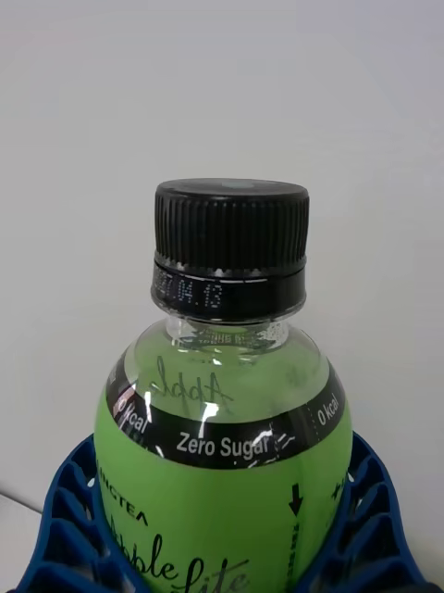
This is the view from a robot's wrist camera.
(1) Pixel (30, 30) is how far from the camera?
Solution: Close to 27.5 cm.
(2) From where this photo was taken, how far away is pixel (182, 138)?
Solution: Its depth is about 24.5 cm.
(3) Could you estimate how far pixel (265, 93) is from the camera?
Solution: Somewhere near 22.4 cm.
